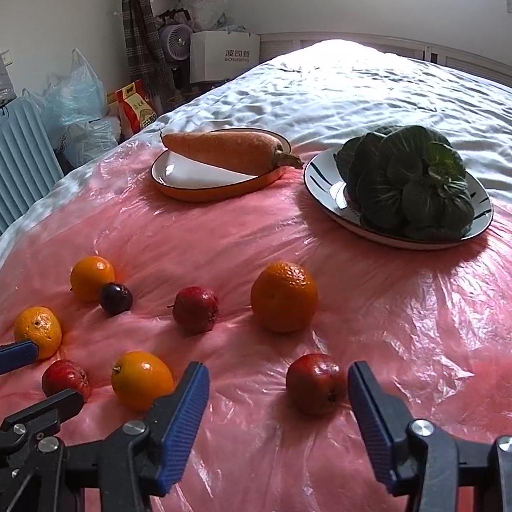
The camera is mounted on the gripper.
- Is the glossy red fruit seen at (316, 380) more than 7 centimeters in width?
- No
- How far does the red apple seen at (63, 375) sit from the pink plastic sheet seen at (277, 511)?
- 15.3 centimeters
- From where the camera stands, is the pink plastic sheet or the glossy red fruit seen at (316, 380) closer?
- The pink plastic sheet
- At what distance from the camera does the red apple seen at (63, 375) appear?
- 15.9 centimeters
